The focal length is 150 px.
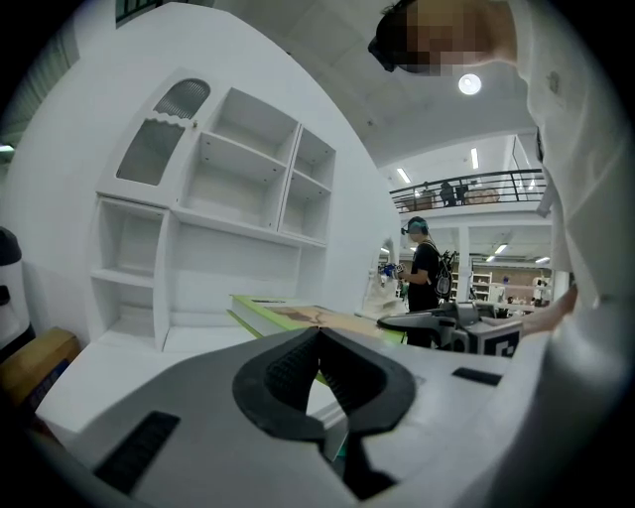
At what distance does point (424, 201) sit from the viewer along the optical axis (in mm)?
4255

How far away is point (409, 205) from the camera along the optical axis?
4.420 m

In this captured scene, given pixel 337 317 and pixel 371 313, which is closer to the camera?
pixel 337 317

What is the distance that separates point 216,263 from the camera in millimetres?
668

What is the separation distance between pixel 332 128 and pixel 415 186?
4821mm

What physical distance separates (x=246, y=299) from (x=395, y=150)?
246.73 inches

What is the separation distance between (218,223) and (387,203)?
2075 millimetres

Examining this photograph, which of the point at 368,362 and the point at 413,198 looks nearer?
the point at 368,362

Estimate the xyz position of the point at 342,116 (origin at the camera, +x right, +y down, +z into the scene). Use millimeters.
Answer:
(282, -1562, 1341)

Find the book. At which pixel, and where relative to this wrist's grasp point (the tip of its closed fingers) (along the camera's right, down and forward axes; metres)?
[293, 316], offset (-0.041, 0.030, 0.079)

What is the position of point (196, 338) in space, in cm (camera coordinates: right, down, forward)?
(-51.1, 36.2, 48.0)

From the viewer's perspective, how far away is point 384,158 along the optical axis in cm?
461.5

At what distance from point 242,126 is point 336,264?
116.6cm

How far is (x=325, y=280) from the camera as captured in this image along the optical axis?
0.792m

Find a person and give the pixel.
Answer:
[425,274]

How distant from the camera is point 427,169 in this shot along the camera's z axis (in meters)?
4.245

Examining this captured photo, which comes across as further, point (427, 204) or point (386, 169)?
point (386, 169)

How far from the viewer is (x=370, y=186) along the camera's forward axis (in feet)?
5.369

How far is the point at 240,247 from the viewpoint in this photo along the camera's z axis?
749 mm
